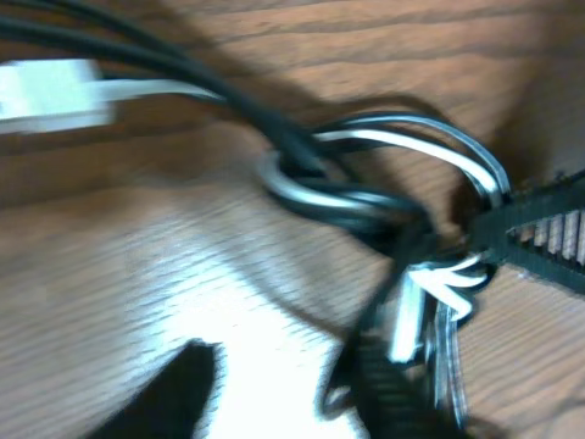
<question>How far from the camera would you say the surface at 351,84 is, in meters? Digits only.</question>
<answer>0.150</answer>
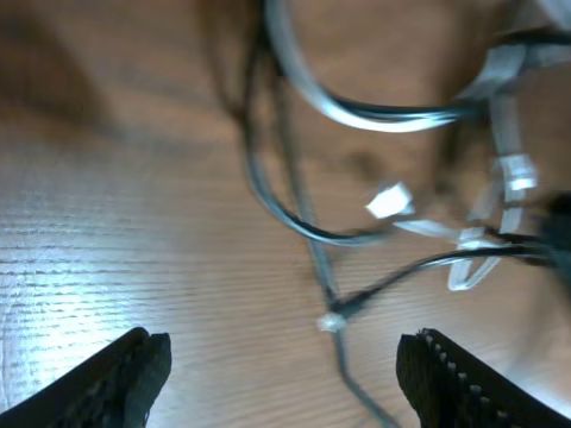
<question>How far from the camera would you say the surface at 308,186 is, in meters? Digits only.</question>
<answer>0.184</answer>
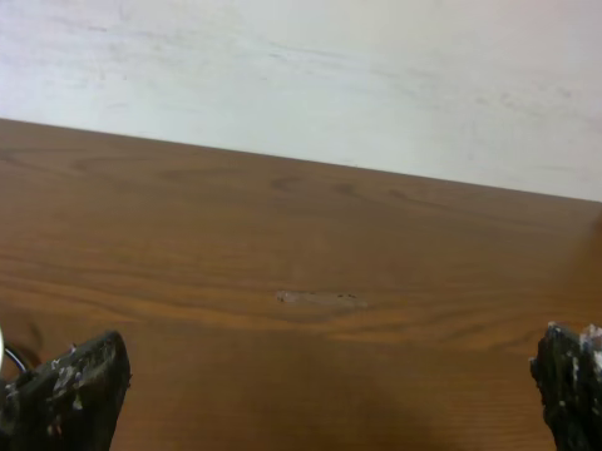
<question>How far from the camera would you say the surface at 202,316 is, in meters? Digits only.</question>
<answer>0.326</answer>
